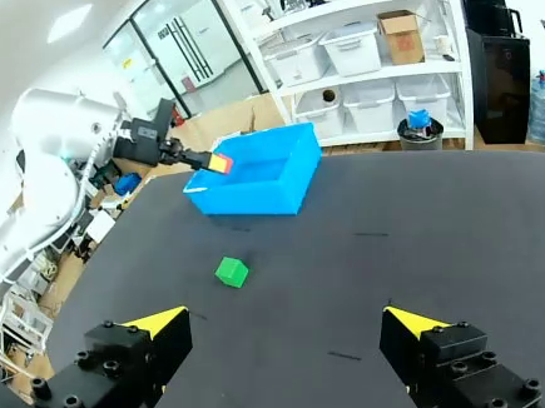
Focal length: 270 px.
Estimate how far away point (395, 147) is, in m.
1.52
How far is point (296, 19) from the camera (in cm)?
112.4
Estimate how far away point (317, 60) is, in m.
1.24
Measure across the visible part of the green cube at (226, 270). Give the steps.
True size ≈ 4.7 cm
Edges: (216, 267), (247, 277)
Size in the image = √((247 − 216)² + (277 − 267)²) = 33 px
